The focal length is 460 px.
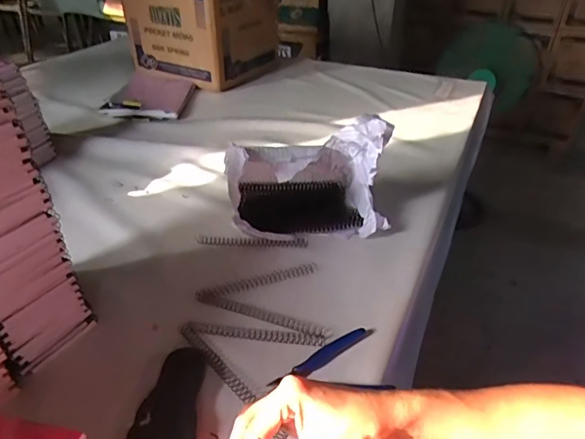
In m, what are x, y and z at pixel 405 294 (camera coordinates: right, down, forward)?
(0.151, 0.101, 0.608)

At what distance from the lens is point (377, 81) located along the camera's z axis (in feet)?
3.858

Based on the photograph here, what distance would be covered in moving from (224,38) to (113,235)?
0.605 m

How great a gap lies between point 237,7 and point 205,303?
76.6 centimetres

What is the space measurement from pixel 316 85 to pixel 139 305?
820 millimetres

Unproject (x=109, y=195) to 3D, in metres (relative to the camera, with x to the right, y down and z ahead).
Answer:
(-0.299, -0.039, 0.754)

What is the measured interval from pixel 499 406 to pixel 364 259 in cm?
30.7

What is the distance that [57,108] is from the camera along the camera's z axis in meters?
1.036

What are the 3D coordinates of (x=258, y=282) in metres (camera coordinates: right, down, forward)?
(-0.043, 0.079, 0.569)

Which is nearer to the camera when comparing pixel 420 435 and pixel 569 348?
pixel 420 435

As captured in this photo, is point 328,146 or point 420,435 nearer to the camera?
point 420,435

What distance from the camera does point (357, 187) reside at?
2.197ft

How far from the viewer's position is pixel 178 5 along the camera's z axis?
3.426 feet

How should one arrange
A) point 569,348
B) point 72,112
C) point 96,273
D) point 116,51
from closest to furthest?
point 96,273 → point 72,112 → point 116,51 → point 569,348

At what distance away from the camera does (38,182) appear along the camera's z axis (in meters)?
0.432

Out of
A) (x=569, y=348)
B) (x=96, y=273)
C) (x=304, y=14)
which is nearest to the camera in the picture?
(x=96, y=273)

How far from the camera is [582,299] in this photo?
1.712 m

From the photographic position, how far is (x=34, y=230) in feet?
1.432

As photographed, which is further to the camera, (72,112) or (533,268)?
(533,268)

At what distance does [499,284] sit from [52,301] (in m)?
1.653

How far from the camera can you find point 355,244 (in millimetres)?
642

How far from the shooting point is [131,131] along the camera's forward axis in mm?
943

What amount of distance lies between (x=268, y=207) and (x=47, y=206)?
32.7 centimetres
